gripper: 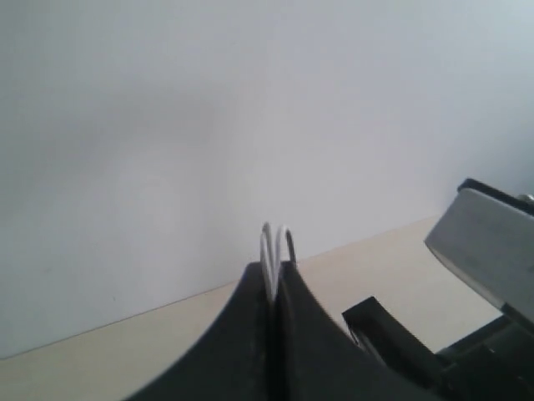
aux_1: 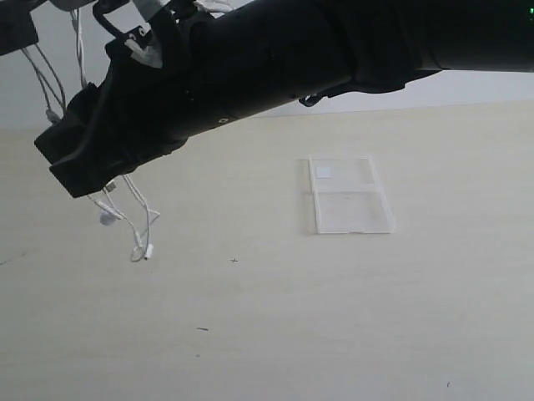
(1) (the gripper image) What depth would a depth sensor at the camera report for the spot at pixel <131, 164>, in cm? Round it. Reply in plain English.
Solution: The spot at pixel <131, 164> sits about 55 cm away.
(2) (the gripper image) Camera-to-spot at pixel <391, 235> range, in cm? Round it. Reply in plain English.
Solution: It's about 93 cm away.
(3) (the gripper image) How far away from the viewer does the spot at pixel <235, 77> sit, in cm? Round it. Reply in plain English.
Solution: It's about 57 cm away.
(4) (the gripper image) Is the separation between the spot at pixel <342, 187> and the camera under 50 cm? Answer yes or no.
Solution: no
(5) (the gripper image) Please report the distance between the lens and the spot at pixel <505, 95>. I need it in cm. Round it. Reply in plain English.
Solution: 89 cm, roughly.
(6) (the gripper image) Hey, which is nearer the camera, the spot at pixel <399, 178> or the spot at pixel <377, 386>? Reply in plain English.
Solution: The spot at pixel <377, 386> is nearer the lens.
